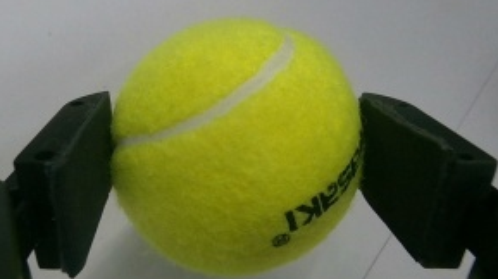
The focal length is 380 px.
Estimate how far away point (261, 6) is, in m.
0.229
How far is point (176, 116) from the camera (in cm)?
7.1
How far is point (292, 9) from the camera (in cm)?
23.3
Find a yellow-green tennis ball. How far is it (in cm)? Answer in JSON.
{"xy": [236, 162], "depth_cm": 6.7}
